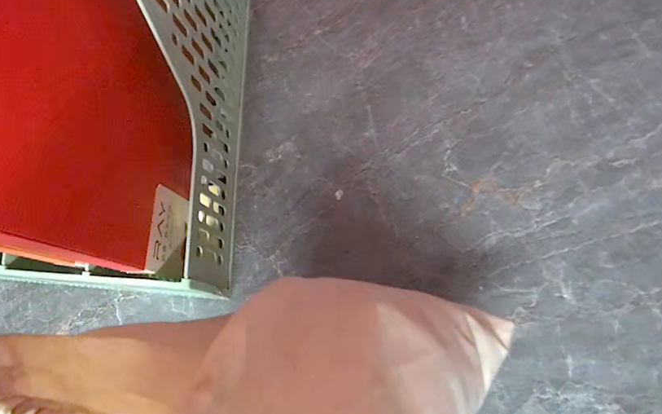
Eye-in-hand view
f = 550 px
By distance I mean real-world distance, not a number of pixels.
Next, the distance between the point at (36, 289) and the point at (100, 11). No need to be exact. ~0.30 m
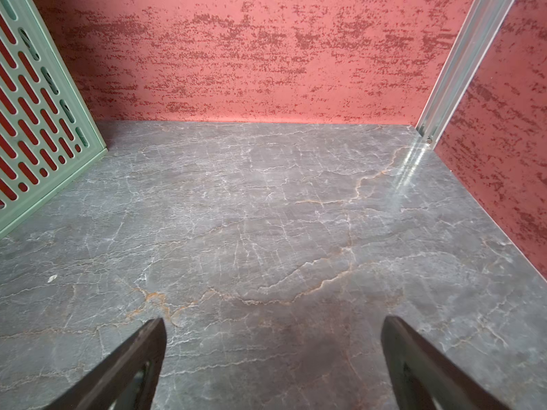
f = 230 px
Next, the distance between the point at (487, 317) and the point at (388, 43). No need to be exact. ~0.36 m
